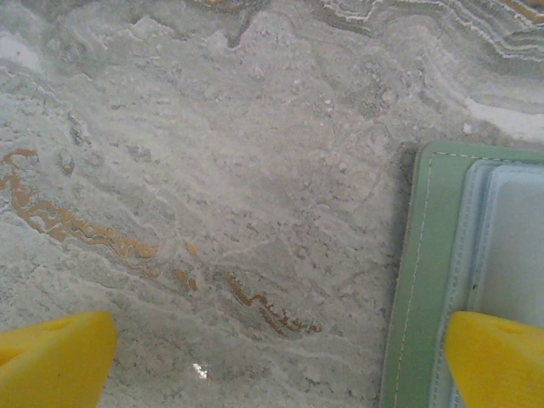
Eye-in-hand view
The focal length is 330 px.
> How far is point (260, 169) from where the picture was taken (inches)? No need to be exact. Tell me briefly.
Estimated at 4 in.
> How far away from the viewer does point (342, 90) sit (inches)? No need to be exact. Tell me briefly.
The depth is 4 in.
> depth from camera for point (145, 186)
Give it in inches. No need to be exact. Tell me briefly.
Looks like 4 in.
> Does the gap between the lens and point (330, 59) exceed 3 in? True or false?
true
